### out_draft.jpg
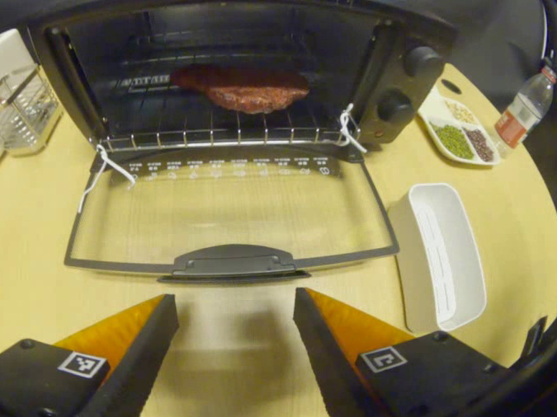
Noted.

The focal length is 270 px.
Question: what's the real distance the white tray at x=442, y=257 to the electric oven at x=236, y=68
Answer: Roughly 29.9 centimeters in a straight line.

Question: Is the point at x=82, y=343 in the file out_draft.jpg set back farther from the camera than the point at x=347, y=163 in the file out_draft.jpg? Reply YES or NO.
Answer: NO

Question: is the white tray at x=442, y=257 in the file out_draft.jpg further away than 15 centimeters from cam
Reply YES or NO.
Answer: YES

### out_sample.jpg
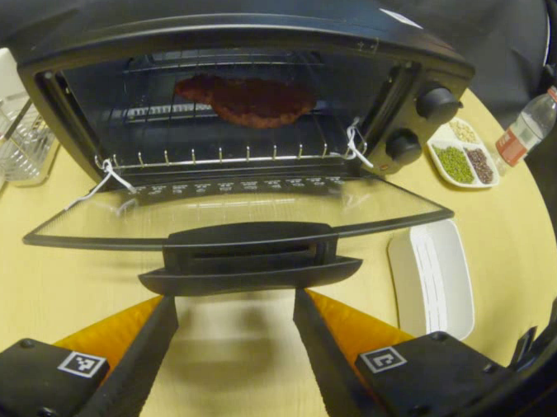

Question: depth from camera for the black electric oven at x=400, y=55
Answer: Around 14.4 centimeters.

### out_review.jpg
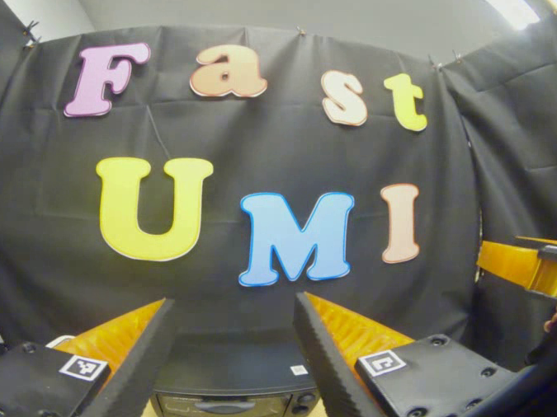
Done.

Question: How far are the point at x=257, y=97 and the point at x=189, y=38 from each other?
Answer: I'd say 37.8 centimeters.

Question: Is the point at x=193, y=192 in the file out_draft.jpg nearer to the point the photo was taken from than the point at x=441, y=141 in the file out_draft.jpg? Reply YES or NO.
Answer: YES

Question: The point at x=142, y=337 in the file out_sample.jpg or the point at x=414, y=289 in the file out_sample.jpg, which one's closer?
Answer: The point at x=142, y=337 in the file out_sample.jpg is closest.

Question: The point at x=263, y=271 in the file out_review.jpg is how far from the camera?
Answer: About 72.8 centimeters.

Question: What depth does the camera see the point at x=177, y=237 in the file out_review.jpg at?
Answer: About 66.0 centimeters from the camera.

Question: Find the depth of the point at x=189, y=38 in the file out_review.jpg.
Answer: The depth is 70.7 centimeters.

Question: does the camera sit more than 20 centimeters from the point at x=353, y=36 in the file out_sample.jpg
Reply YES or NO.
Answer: NO

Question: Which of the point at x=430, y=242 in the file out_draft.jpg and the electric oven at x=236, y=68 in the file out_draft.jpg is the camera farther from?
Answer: That's the point at x=430, y=242 in the file out_draft.jpg.

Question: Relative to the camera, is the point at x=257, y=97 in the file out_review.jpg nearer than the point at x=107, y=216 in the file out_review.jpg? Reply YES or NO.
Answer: NO

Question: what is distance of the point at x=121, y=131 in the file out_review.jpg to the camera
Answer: Somewhere near 63.8 centimeters.

